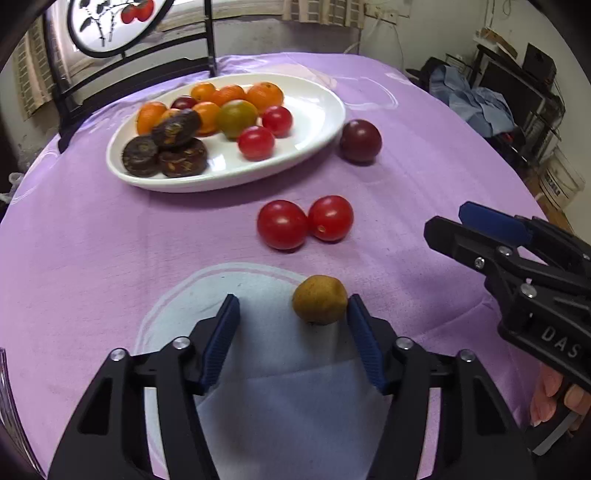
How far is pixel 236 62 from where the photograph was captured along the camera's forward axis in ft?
1.244

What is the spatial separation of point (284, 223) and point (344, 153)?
0.357ft

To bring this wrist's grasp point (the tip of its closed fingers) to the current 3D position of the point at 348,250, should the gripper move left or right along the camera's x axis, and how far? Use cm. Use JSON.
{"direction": "right", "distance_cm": 3.8}

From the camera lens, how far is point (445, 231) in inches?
3.79

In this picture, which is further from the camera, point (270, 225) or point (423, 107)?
point (423, 107)

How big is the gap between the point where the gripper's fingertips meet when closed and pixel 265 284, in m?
0.019

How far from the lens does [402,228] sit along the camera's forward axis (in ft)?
0.529

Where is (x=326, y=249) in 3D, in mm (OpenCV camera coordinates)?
(23, 4, 148)

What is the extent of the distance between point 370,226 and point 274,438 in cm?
15.2

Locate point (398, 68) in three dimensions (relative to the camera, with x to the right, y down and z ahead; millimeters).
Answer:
(584, -964, 872)

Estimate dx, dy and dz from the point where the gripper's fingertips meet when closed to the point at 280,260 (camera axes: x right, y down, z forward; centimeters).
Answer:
(-0.7, -2.4, 1.2)

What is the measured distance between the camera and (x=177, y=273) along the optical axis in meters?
0.134

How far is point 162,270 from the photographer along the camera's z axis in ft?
0.438

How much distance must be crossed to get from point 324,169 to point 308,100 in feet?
0.403

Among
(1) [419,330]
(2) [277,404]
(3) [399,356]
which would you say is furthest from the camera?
(1) [419,330]

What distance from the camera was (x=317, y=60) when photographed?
1.241 ft

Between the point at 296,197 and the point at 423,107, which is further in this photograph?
the point at 423,107

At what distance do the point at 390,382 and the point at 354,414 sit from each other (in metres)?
0.057

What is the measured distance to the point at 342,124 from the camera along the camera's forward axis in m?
0.171

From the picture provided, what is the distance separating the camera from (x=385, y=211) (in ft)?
0.555

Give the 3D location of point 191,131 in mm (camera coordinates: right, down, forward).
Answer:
(-78, -86, 148)

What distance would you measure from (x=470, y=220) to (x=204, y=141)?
24.3 centimetres

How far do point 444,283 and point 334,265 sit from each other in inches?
3.36

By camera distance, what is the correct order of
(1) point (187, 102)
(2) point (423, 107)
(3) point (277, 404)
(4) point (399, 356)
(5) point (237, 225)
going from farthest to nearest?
(2) point (423, 107) → (1) point (187, 102) → (5) point (237, 225) → (3) point (277, 404) → (4) point (399, 356)

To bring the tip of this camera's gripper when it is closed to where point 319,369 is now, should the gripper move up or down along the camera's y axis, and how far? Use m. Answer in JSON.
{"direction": "down", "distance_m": 0.033}

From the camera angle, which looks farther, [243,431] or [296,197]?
[296,197]

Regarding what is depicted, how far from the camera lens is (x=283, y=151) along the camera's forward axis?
192mm
